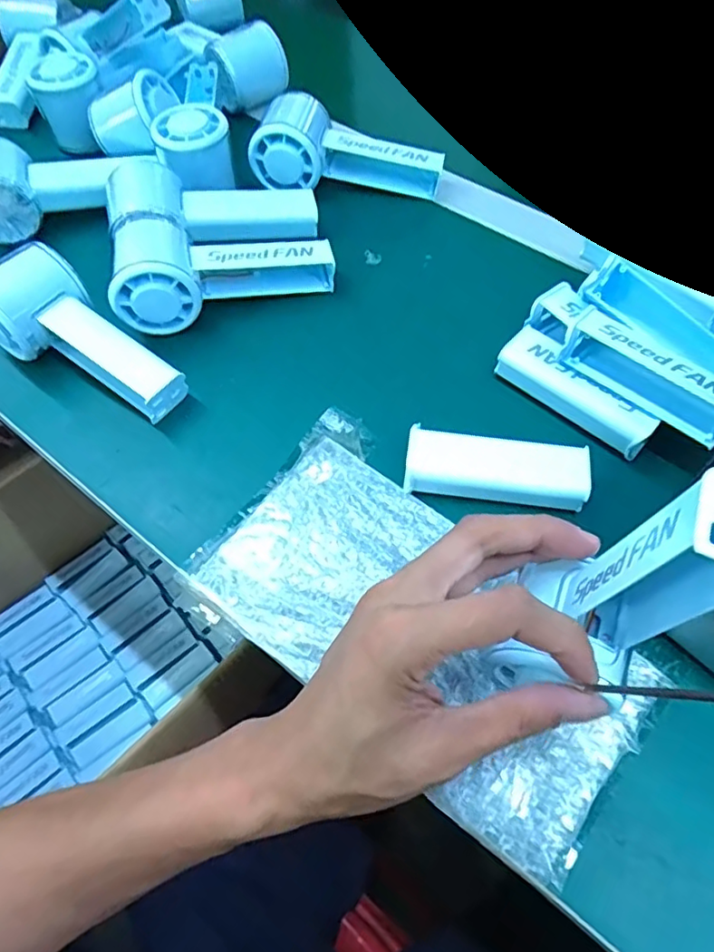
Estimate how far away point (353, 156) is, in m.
0.460
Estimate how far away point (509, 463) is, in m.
0.318
